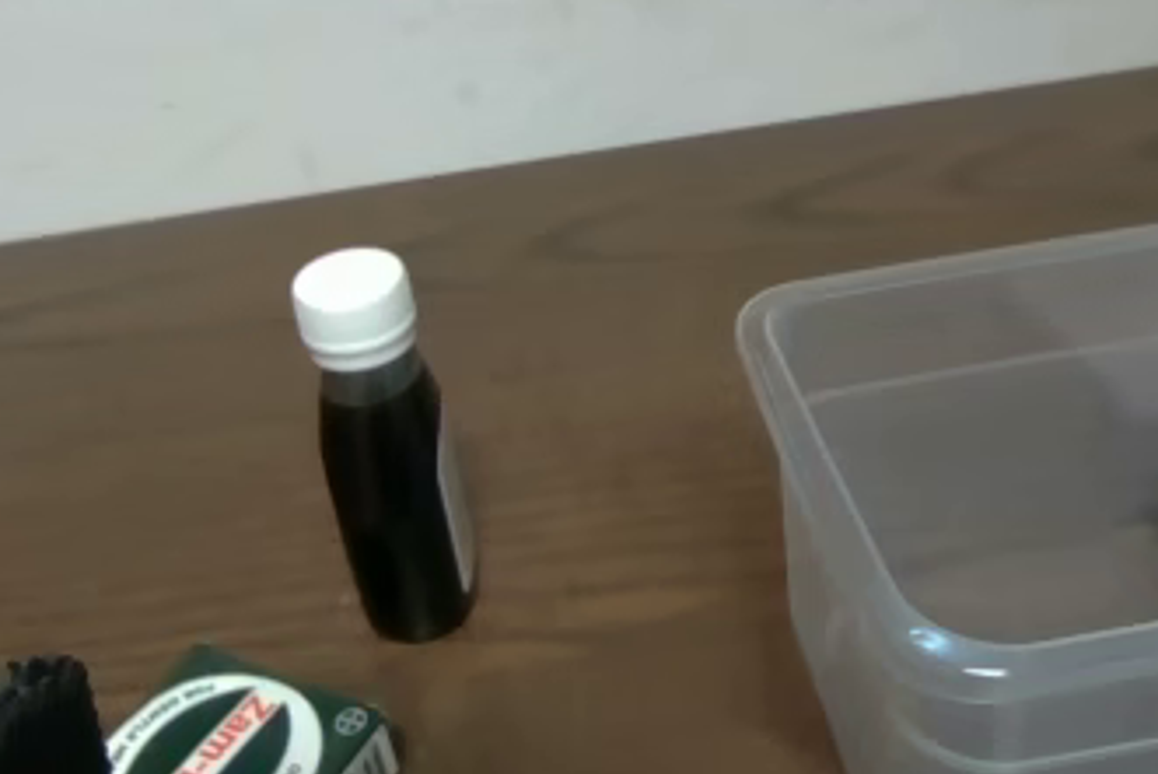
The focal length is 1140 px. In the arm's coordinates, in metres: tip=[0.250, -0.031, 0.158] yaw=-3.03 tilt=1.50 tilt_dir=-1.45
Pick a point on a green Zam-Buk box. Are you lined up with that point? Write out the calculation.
Green Zam-Buk box: at (257, 765)
Spot straight below the gripper: below the image
Offset right in the image ≈ -0.097 m
Offset up in the image ≈ 0.119 m
Image right, in the arm's axes = (cos(yaw), sin(yaw)) = (cos(-3.03), sin(-3.03)) = (-0.994, -0.111)
Image up, in the arm's axes = (-sin(yaw), cos(yaw)) = (0.111, -0.994)
Move = offset right × image right + offset up × image up = -0.097 × (-0.994, -0.111) + 0.119 × (0.111, -0.994) = (0.110, -0.108) m
Target = tip + move = (0.250, -0.031) + (0.110, -0.108) = (0.360, -0.139) m
Distance to move = √(0.110² + (-0.108)²) = 0.154 m
Lined up (within 0.02 m)? 0.154 ≥ 0.02, so no
